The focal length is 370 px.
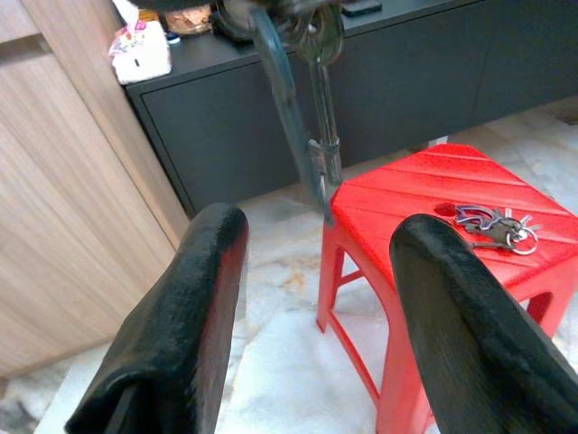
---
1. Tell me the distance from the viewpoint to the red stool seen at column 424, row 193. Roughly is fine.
54 cm
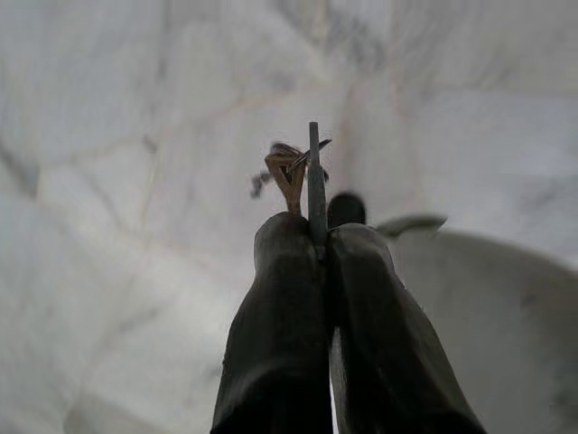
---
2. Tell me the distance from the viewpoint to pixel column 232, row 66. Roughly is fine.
64 cm
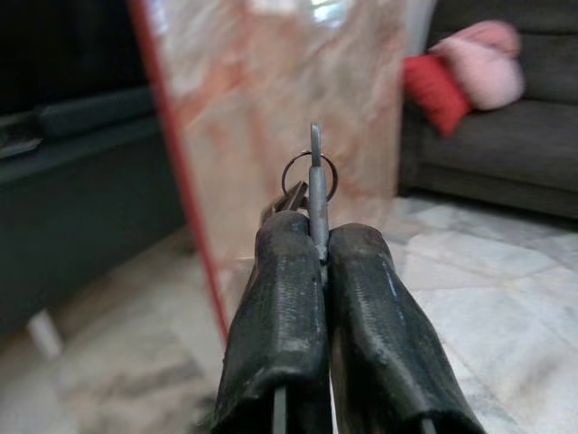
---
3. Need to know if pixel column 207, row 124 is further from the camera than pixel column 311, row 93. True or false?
False
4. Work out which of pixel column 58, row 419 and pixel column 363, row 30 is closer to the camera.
Pixel column 363, row 30
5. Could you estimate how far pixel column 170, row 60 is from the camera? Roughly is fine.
35 cm
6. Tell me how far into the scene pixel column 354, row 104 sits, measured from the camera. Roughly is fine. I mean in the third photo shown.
77 cm
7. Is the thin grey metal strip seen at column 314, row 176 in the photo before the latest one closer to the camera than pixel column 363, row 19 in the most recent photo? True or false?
True
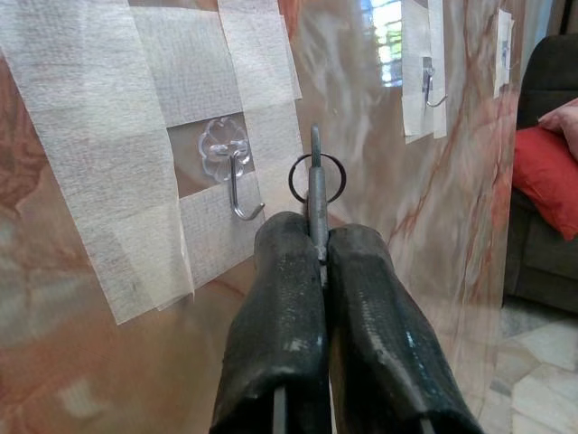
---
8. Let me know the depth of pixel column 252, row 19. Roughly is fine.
13 cm
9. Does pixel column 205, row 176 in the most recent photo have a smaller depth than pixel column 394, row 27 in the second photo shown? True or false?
True
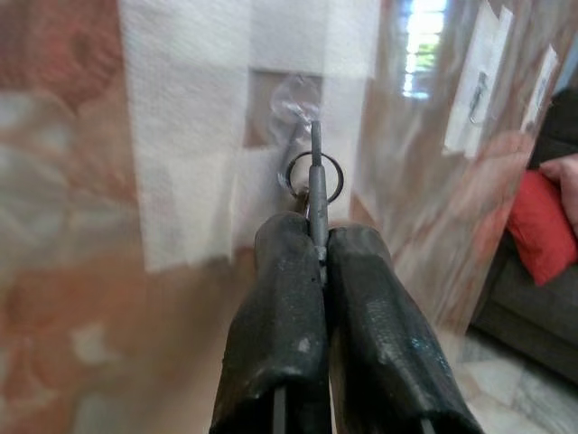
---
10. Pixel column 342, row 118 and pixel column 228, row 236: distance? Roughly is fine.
6 cm
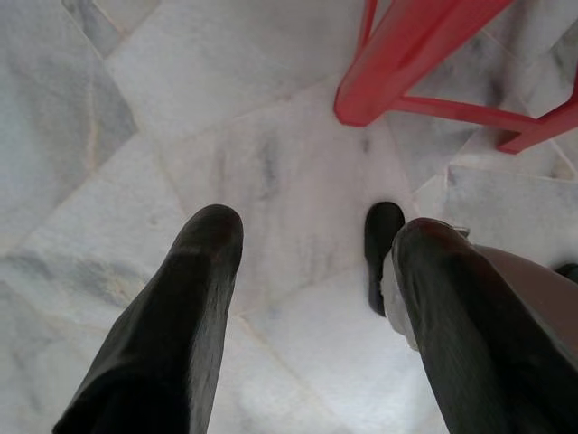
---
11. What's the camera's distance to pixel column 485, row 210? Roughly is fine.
65 cm
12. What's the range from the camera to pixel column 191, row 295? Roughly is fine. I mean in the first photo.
6 cm
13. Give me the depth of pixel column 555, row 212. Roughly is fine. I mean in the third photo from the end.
104 cm
